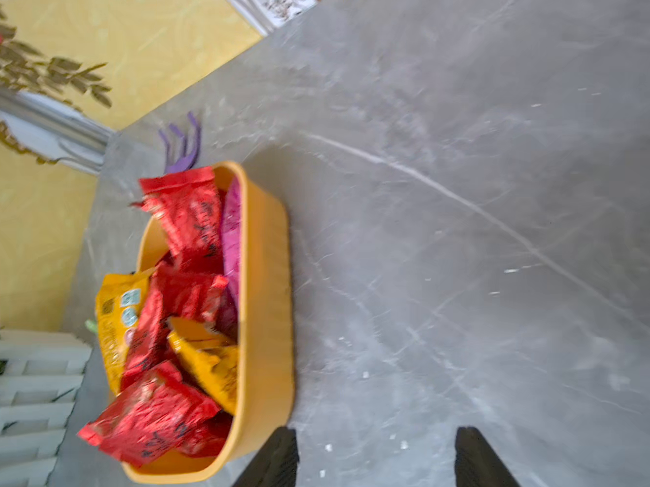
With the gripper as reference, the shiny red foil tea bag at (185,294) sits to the left.
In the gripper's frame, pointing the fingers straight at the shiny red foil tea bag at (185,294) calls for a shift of 14.7 centimetres to the left and 5.5 centimetres down.
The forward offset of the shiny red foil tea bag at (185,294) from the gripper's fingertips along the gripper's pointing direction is 15.8 centimetres.
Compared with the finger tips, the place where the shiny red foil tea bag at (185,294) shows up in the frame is higher.
